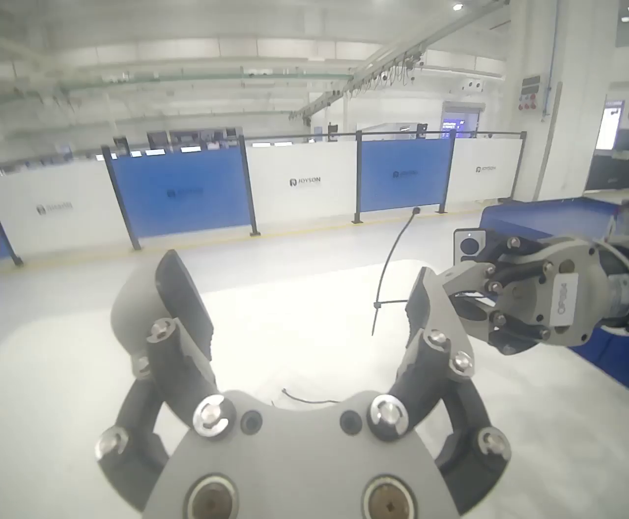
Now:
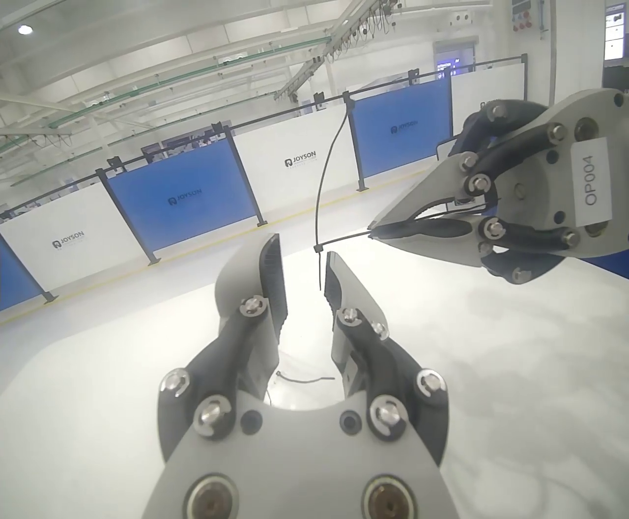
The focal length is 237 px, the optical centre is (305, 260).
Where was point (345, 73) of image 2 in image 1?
[359, 111]
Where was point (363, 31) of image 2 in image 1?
[384, 77]
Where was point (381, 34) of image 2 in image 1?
[399, 84]
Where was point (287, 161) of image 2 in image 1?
[292, 181]
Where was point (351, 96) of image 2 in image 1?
[362, 136]
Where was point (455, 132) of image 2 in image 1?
[448, 187]
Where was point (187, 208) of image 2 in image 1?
[184, 203]
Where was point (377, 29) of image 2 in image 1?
[396, 79]
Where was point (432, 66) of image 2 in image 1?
[438, 123]
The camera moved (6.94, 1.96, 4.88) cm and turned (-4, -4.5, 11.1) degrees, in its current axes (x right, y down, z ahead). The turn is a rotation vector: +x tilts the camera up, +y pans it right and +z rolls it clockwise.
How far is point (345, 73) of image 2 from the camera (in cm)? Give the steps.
Match in image 1: (359, 111)
Lens distortion: too large to triangulate
Depth by eye: about 383.3 cm
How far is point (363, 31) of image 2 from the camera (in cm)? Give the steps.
Match in image 1: (384, 77)
Lens distortion: too large to triangulate
Depth by eye: about 384.3 cm
